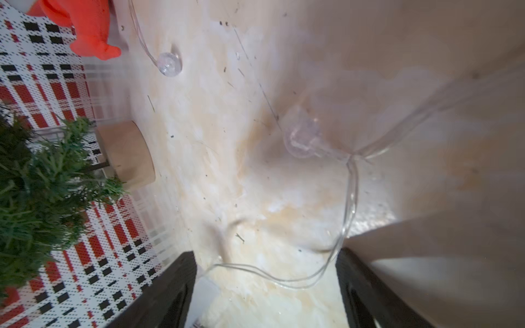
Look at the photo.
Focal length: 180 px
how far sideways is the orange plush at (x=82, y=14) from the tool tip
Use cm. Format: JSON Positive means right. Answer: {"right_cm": -19.5}
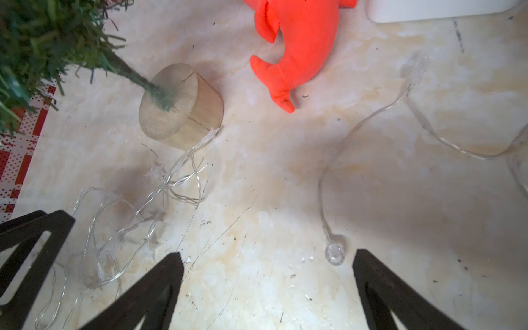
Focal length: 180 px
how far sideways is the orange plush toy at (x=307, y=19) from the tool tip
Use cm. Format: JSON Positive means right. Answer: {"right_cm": 3.8}
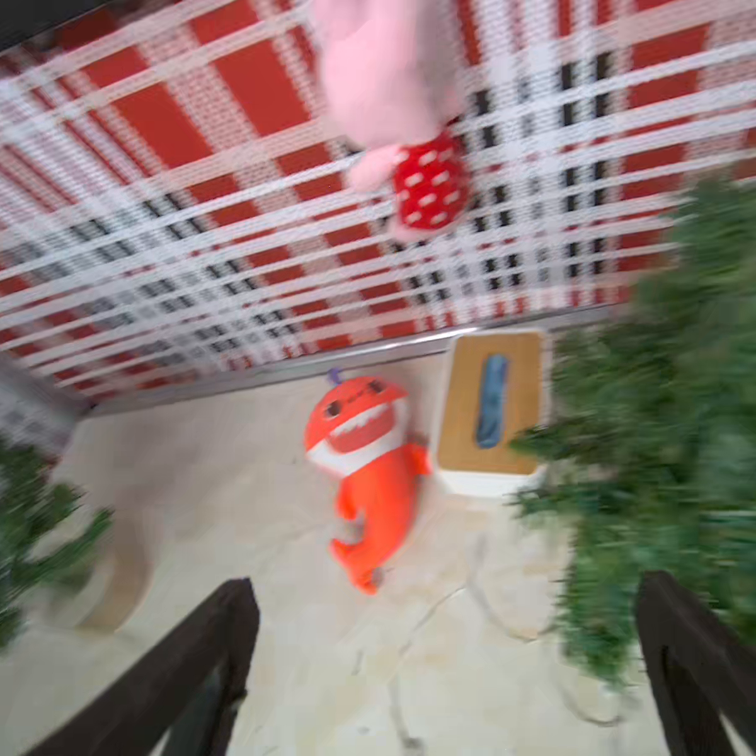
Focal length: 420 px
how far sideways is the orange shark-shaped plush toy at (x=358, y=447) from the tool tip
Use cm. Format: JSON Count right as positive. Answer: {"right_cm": -9.4}
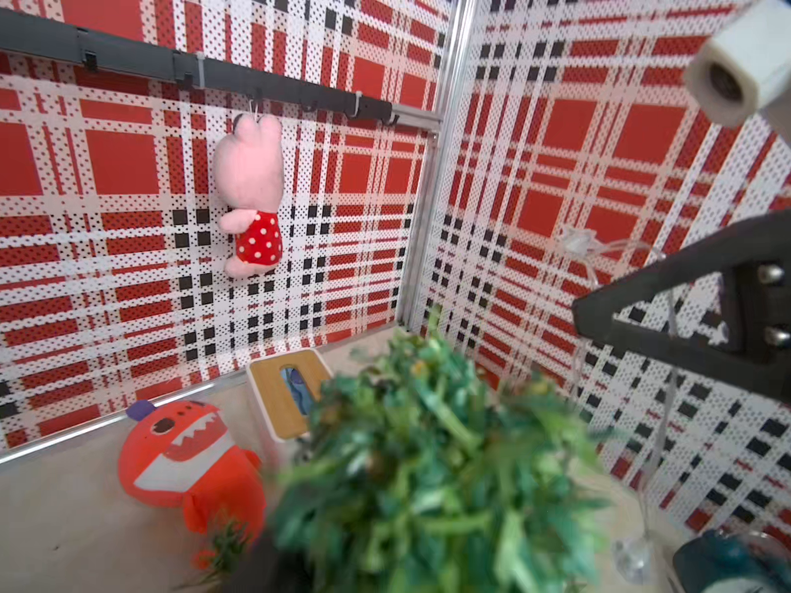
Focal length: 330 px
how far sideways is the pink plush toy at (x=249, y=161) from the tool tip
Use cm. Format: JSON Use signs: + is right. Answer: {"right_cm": -16.0}
